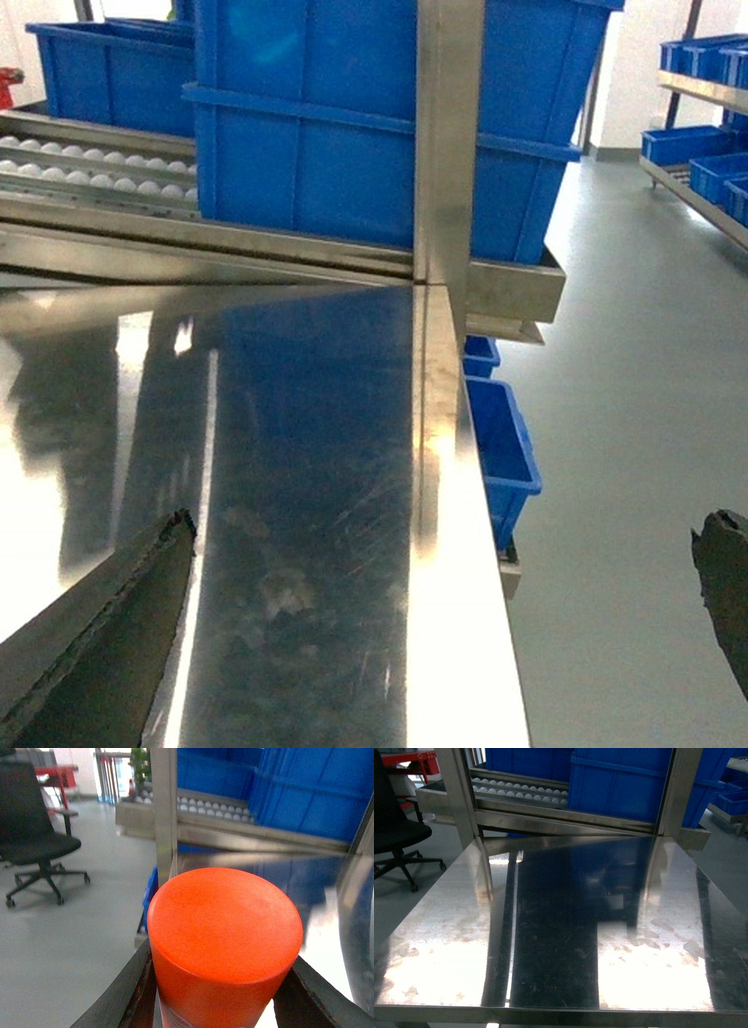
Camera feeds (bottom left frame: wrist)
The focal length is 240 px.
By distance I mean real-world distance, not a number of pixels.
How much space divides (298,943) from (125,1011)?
0.167 ft

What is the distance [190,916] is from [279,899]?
29 mm

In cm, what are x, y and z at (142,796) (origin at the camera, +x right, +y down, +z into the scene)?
(-21.6, -41.8, 100.7)

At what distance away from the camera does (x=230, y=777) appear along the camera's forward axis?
1.12m

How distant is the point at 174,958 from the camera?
0.199ft

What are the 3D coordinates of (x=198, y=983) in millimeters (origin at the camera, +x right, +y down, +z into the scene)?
(2, 24, 60)

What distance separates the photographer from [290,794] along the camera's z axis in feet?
2.39

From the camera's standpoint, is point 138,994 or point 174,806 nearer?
point 138,994

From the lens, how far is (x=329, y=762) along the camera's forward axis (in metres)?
0.68

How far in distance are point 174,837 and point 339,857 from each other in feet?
1.69

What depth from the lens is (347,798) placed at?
72.4 cm

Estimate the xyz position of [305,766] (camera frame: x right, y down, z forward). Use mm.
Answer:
(337, -377, 687)

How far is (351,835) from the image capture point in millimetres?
769

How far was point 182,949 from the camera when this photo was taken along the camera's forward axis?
6.1cm

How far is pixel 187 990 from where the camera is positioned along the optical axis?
65 millimetres

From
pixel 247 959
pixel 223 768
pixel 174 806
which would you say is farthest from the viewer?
pixel 223 768

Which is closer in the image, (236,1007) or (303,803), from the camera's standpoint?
(236,1007)

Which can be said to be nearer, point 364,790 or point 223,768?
point 364,790

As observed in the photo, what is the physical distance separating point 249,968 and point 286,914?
2.2 cm

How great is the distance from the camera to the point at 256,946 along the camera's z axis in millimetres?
62

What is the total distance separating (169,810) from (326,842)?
51.8 cm

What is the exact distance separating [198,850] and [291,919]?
70.6cm

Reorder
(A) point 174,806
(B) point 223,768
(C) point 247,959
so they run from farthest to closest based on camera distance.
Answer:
(B) point 223,768 → (A) point 174,806 → (C) point 247,959
